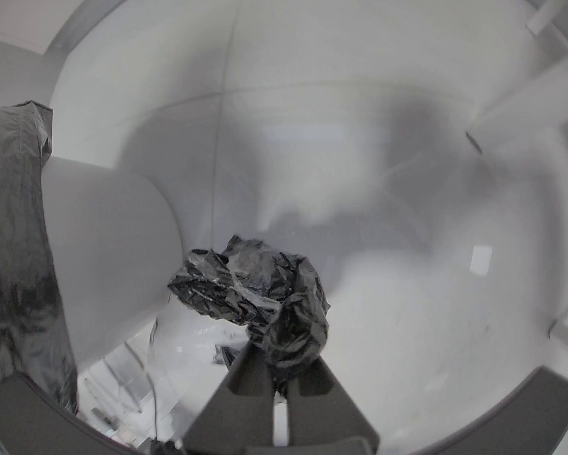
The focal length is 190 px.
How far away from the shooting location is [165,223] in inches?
6.43

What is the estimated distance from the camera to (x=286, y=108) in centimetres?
14.9

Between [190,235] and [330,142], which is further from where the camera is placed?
[190,235]

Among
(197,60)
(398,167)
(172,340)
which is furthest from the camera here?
(172,340)

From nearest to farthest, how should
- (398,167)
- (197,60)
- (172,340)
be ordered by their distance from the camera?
(398,167) → (197,60) → (172,340)

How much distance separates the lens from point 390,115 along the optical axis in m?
0.133

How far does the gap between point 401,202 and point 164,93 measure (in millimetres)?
282

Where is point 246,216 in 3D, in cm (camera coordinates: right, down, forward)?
(-3.3, -1.0, 16.7)

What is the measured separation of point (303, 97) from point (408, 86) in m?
0.097

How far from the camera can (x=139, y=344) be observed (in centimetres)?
22.8

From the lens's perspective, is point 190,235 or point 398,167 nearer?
point 398,167

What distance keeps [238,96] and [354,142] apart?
4.65 inches

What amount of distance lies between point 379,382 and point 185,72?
1.350 feet

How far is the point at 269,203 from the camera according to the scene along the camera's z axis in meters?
0.161

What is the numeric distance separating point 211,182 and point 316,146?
0.333 ft

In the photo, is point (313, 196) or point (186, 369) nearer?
point (313, 196)

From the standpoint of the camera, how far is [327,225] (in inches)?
6.03

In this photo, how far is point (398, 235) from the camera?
0.467 ft

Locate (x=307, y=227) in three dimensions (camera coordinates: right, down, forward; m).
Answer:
(0.020, 0.000, 0.157)

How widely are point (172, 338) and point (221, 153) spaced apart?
9.39 inches

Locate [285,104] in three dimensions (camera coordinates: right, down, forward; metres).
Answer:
(0.002, -0.109, 0.149)

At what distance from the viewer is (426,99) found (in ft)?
0.405

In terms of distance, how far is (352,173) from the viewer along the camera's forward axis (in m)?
0.145
